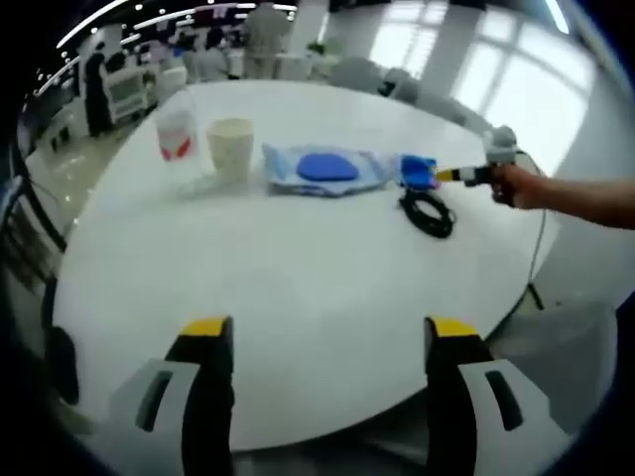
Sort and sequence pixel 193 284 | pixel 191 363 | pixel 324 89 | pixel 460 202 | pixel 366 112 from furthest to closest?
pixel 324 89
pixel 366 112
pixel 460 202
pixel 193 284
pixel 191 363

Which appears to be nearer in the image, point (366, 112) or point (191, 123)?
point (191, 123)

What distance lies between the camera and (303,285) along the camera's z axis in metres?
0.21

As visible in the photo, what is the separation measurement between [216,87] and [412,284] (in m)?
0.96

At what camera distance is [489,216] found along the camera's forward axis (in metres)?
0.43

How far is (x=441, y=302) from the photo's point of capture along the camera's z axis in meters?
0.23

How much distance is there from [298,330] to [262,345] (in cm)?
3.7

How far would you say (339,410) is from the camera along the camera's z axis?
13.7 centimetres

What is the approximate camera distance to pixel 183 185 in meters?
0.26

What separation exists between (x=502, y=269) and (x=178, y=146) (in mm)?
575

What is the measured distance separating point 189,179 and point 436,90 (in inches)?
131.44

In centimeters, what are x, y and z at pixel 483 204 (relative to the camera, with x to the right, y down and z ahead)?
(43.8, -7.9, 45.9)

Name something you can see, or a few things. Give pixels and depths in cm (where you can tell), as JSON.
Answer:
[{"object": "blue tissue pack", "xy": [418, 171], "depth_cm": 40.9}, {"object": "coiled black cable", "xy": [428, 212]}, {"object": "round white table", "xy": [299, 288], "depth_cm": 21.0}, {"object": "white paper cup", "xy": [230, 147], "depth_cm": 23.5}]

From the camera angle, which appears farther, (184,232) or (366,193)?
(366,193)

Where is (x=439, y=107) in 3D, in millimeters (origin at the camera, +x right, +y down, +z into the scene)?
(900, -995, 1269)

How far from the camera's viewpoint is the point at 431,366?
0.08 metres

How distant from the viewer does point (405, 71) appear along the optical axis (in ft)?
6.94

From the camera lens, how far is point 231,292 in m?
0.19
